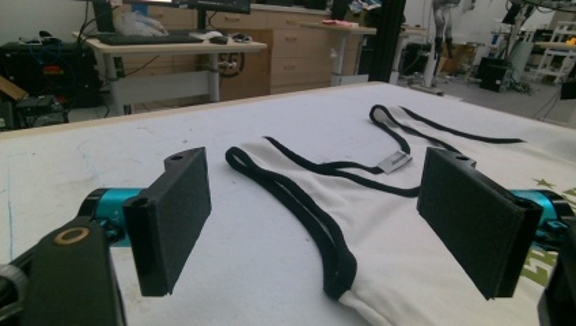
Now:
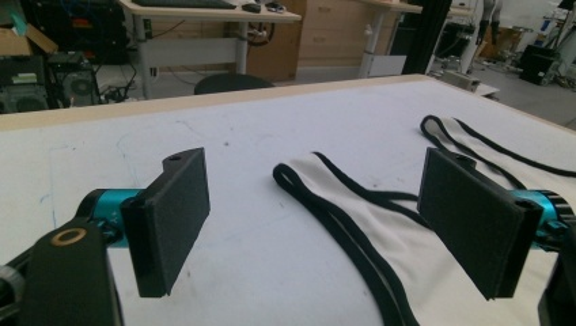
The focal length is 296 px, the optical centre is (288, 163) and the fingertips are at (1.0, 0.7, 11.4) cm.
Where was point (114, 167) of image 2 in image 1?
[74, 165]
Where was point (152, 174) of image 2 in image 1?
[112, 168]
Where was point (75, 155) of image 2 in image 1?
[34, 159]
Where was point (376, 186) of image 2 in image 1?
[324, 162]
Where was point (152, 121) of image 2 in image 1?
[114, 130]
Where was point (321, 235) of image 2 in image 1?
[268, 200]
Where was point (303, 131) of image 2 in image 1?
[260, 127]
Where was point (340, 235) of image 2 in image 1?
[286, 199]
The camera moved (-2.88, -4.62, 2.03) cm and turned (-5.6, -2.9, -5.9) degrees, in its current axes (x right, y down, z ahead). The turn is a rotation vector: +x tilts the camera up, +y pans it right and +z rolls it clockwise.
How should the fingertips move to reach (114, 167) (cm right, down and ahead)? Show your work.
Same point in image 1: (74, 165)
Lens distortion: small
Without the rotation = (74, 165) rotated by (5.6, 2.9, 5.9) degrees = (97, 116)
Disparity in y = 116 - 167 = -51 px
Pixels from centre = 116 - 163 = -47 px
Depth = (focal length * move down - pixels from centre * move ahead) / disparity = (296 * (-4.62) - (-47) * 2.03) / (-51) = (-1367.52 - (-95.41)) / (-51) = -1272.11 / (-51) = 24.9 cm
Right of the camera = (x - centre x) * depth / focal length = (114 - 288) * 24.9 / 296 = -14.6 cm
Down from the camera = (y - centre y) * depth / focal length = (167 - 163) * 24.9 / 296 = 0.3 cm
From the fingertips = (right, down, depth) - fingertips = (-14.6, 0.3, 24.9) - (1.0, 0.7, 11.4) = (-15.6, -0.4, 13.5) cm
If I closed now, would that point be between the fingertips? no
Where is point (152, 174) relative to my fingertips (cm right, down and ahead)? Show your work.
Same point in image 1: (112, 168)
Lens distortion: small
Without the rotation = (112, 168) rotated by (5.6, 2.9, 5.9) degrees = (133, 122)
Disparity in y = 122 - 174 = -52 px
Pixels from centre = 122 - 163 = -41 px
Depth = (focal length * move down - pixels from centre * move ahead) / disparity = (296 * (-4.62) - (-41) * 2.03) / (-52) = (-1367.52 - (-83.23)) / (-52) = -1284.29 / (-52) = 24.7 cm
Right of the camera = (x - centre x) * depth / focal length = (152 - 288) * 24.7 / 296 = -11.3 cm
Down from the camera = (y - centre y) * depth / focal length = (174 - 163) * 24.7 / 296 = 0.9 cm
From the fingertips = (right, down, depth) - fingertips = (-11.3, 0.9, 24.7) - (1.0, 0.7, 11.4) = (-12.3, 0.2, 13.3) cm
If I closed now, would that point be between the fingertips? no
